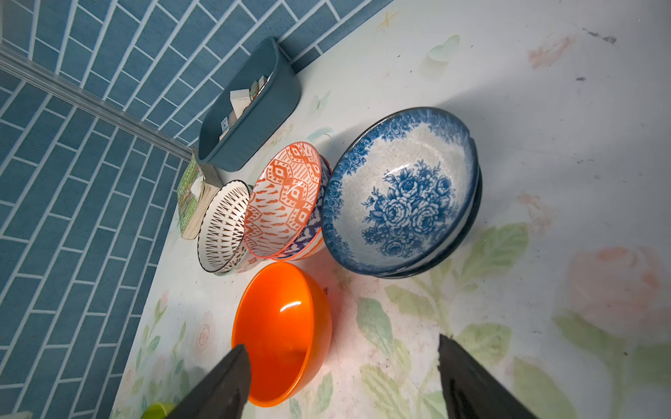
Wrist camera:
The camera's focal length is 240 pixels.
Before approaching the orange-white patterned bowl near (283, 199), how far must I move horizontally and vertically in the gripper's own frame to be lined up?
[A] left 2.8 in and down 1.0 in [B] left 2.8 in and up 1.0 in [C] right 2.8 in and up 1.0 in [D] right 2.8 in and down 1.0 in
[A] left 2.8 in and down 1.0 in
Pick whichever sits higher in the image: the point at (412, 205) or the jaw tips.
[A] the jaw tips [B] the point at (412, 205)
[B] the point at (412, 205)
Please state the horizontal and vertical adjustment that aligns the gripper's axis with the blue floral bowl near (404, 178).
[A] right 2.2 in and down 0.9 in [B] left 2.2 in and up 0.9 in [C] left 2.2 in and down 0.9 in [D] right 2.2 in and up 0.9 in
[D] right 2.2 in and up 0.9 in
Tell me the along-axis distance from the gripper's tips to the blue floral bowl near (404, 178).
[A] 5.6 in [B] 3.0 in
[A] 5.6 in
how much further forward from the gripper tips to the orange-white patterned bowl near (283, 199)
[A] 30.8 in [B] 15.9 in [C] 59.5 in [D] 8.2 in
[D] 8.2 in
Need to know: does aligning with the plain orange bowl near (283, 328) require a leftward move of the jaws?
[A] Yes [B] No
[A] Yes
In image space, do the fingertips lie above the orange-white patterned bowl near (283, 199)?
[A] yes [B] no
[B] no
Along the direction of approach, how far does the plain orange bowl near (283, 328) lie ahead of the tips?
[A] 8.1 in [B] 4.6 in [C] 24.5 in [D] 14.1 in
[B] 4.6 in
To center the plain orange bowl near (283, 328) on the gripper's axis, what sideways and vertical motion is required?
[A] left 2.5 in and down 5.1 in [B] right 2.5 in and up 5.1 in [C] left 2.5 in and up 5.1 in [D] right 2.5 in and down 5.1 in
[A] left 2.5 in and down 5.1 in
